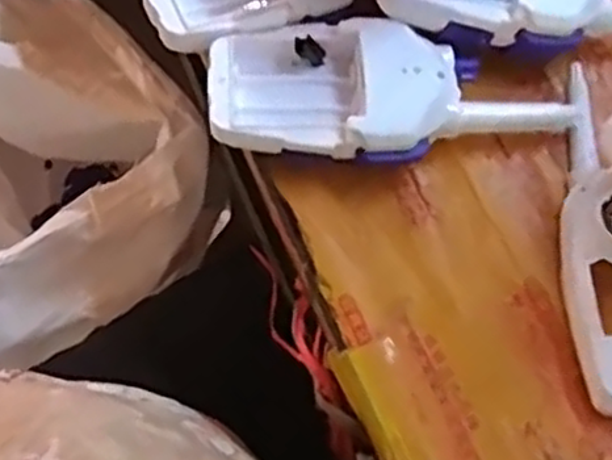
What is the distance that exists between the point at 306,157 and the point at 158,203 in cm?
18.1

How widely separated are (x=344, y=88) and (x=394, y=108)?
0.03 meters

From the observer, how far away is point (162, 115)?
0.57 metres

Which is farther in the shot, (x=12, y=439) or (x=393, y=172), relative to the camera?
(x=393, y=172)

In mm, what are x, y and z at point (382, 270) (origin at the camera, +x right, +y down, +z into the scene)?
(34, 18, 385)

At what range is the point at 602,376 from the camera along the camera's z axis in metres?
0.35

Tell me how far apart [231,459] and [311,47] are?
19.1cm

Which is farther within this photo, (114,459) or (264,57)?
(264,57)

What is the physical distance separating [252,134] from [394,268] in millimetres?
86

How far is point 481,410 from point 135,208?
27.2 cm

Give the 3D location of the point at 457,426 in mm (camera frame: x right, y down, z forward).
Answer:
(63, 82, 360)

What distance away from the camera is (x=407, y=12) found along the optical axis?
0.39 metres

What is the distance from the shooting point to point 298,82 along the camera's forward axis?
1.310 ft

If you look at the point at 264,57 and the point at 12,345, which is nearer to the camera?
the point at 264,57

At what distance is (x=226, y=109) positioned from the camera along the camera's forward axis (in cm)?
38.2

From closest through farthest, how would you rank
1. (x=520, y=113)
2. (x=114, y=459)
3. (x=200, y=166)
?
(x=114, y=459), (x=520, y=113), (x=200, y=166)

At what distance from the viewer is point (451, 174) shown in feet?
1.31

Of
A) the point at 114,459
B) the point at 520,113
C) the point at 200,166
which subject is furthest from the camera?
the point at 200,166

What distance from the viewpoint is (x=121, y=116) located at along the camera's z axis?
1.982 ft

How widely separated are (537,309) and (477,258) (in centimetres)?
3.4

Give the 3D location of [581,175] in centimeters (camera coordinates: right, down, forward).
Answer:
(12.4, -2.5, 38.9)

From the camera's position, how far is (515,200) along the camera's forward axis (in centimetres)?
39.7

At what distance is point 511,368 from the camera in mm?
371
